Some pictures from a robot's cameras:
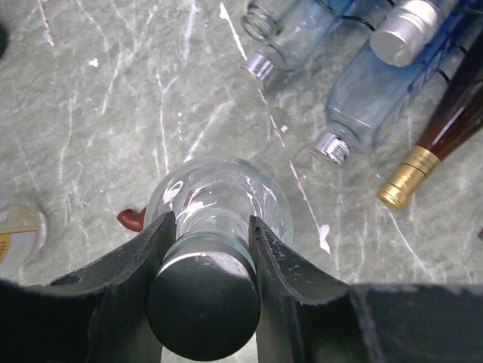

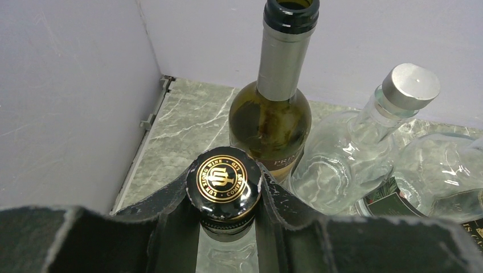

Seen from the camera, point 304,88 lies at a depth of 0.445 m.
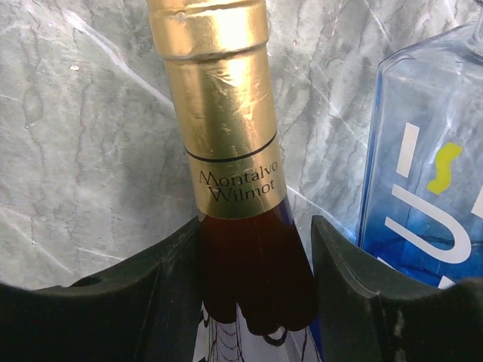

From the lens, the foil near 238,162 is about 0.091 m away.
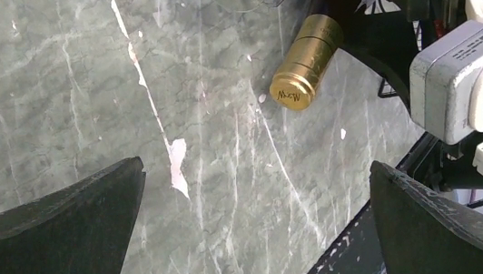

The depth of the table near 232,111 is 0.252 m.
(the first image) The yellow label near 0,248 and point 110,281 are 0.343 m apart.
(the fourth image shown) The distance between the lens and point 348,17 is 0.273 m.
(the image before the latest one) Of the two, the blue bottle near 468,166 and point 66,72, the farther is point 66,72.
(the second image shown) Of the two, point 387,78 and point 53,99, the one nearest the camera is point 387,78.
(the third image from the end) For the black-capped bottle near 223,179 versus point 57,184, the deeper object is point 57,184.
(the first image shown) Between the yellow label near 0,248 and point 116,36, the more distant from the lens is point 116,36.
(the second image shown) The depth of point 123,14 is 0.343 m.
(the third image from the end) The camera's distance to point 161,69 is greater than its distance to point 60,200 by 0.202 m.
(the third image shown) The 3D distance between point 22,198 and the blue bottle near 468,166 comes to 0.153 m.
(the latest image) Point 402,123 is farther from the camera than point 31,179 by 0.269 m.
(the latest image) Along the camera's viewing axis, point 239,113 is 0.256 m out.
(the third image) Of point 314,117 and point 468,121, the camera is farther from point 314,117.
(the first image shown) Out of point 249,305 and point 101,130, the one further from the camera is point 101,130.
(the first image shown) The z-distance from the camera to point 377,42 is 0.231 m.
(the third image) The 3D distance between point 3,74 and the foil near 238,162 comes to 0.081 m.
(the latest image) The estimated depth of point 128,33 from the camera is 0.205 m.
